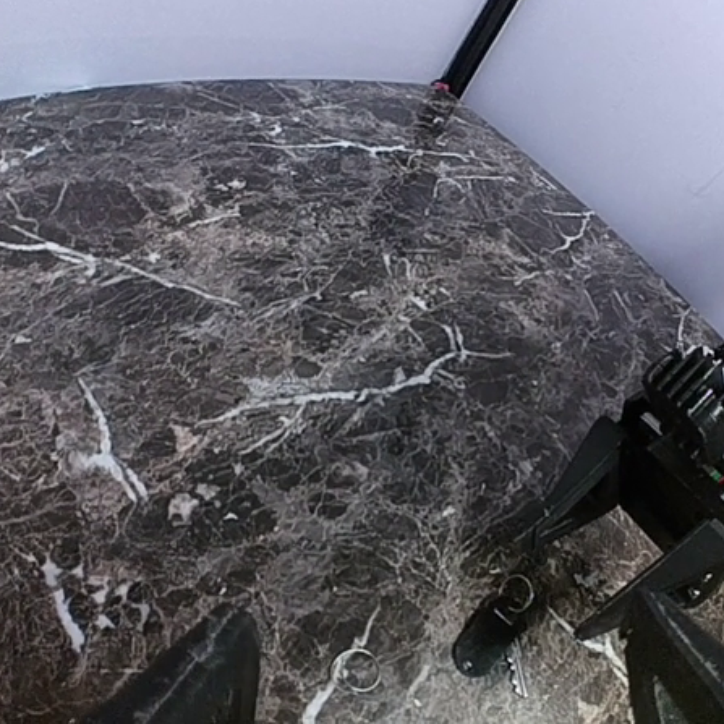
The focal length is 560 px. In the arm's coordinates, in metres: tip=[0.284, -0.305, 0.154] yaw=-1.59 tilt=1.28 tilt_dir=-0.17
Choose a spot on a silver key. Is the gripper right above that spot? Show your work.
Silver key: at (514, 655)
Spot straight below the gripper: (280, 715)
Gap right in the image ≈ 0.111 m
Gap up in the image ≈ 0.041 m
Image right, in the arm's axes = (cos(yaw), sin(yaw)) = (cos(-1.59), sin(-1.59)) = (-0.019, -1.000)
Image up, in the arm's axes = (-sin(yaw), cos(yaw)) = (1.000, -0.019)
Move = gap right × image right + gap up × image up = 0.111 × (-0.019, -1.000) + 0.041 × (1.000, -0.019) = (0.039, -0.112) m
Target = tip + move = (0.284, -0.305) + (0.039, -0.112) = (0.323, -0.417) m
Length of the move = √(0.039² + (-0.112)²) = 0.119 m
Lined up (within 0.02 m)? 0.119 ≥ 0.02, so no
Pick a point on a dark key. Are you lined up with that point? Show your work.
Dark key: at (496, 622)
Spot straight below the gripper: (280, 715)
Gap right in the image ≈ 0.101 m
Gap up in the image ≈ 0.058 m
Image right, in the arm's axes = (cos(yaw), sin(yaw)) = (cos(-1.59), sin(-1.59)) = (-0.019, -1.000)
Image up, in the arm's axes = (-sin(yaw), cos(yaw)) = (1.000, -0.019)
Move = gap right × image right + gap up × image up = 0.101 × (-0.019, -1.000) + 0.058 × (1.000, -0.019) = (0.056, -0.102) m
Target = tip + move = (0.284, -0.305) + (0.056, -0.102) = (0.340, -0.407) m
Length of the move = √(0.056² + (-0.102)²) = 0.116 m
Lined up (within 0.02 m)? 0.116 ≥ 0.02, so no
